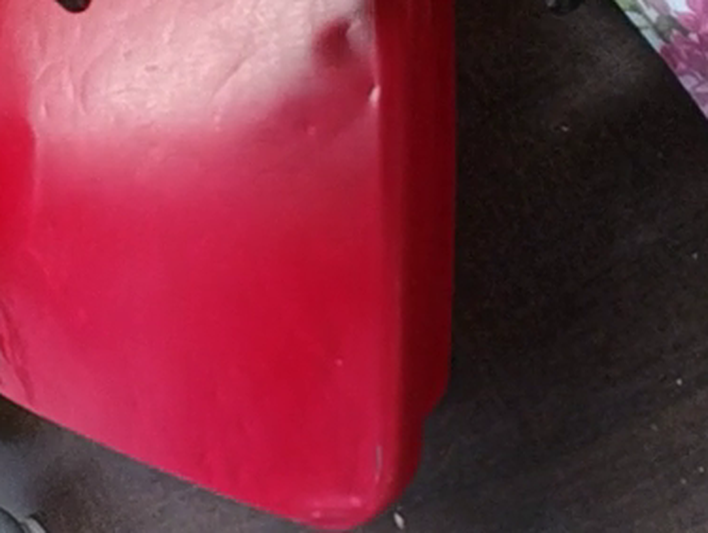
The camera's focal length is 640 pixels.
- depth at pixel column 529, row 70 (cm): 15
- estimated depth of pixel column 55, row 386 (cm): 18
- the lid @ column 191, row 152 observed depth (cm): 13
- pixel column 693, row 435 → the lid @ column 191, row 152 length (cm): 14
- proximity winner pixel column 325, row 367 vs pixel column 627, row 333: pixel column 325, row 367
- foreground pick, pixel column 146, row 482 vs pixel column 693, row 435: pixel column 693, row 435
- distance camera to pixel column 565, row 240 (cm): 15
